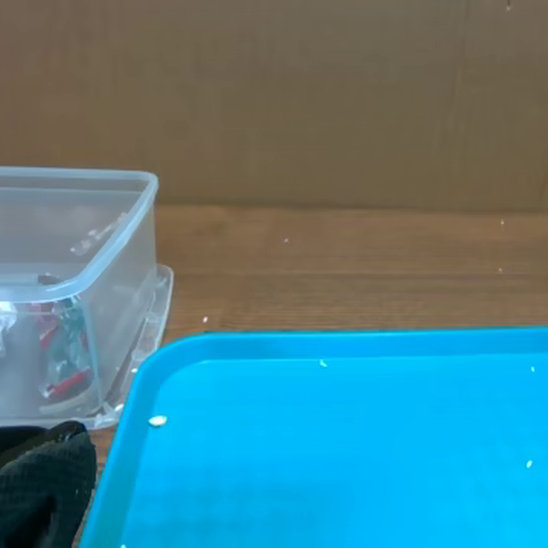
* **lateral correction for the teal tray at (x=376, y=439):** Right.
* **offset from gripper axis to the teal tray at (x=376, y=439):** 3 cm right, 15 cm down.
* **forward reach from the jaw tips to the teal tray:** 16 cm.
